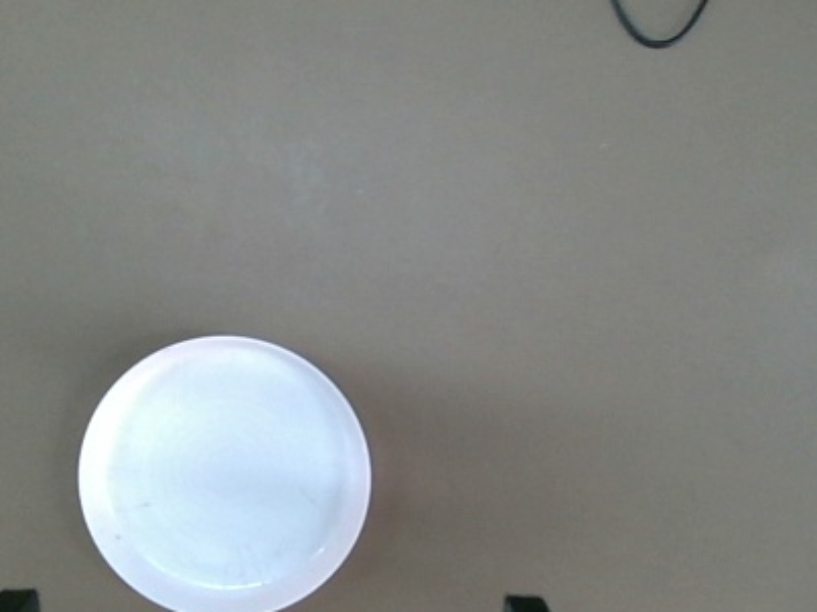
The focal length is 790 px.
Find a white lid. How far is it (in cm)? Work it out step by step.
Pixel: (226, 467)
Opposite edges: (80, 478), (369, 478)
Size in the image = 369 − 80 = 289 px
Physical size ≈ 18.5 cm
Depth = focal length × physical size ÷ size in the image = 790 × 18.5 ÷ 289 = 50.6 cm
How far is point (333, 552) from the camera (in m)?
0.509
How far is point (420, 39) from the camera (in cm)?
49.7
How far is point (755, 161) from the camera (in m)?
0.508
